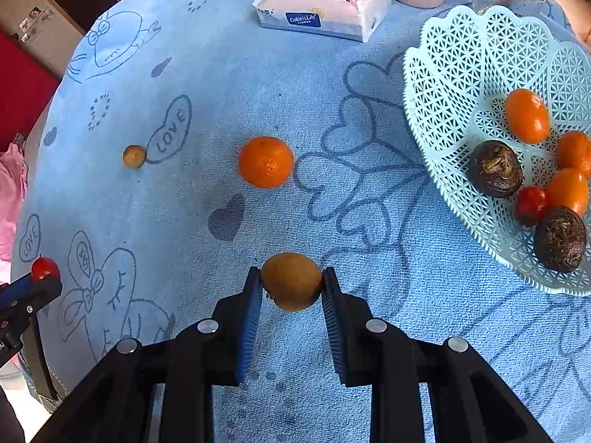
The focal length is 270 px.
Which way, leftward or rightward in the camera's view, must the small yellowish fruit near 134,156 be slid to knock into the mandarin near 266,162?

rightward

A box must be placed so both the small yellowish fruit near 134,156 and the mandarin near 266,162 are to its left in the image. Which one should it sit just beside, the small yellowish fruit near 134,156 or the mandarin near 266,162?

the mandarin

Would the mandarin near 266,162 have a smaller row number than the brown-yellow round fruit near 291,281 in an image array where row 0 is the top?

yes

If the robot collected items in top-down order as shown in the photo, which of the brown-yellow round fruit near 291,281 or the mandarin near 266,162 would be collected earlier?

the mandarin

